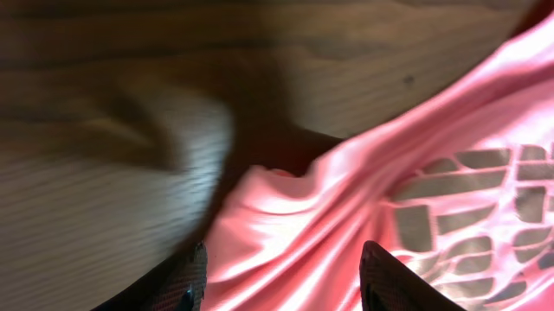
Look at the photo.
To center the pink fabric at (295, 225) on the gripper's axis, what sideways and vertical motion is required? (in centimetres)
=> 0.9 centimetres to the right, 2.2 centimetres down.
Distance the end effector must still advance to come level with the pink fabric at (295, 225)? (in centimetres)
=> Approx. 4.1 centimetres.
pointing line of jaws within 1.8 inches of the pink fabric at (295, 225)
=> Yep.
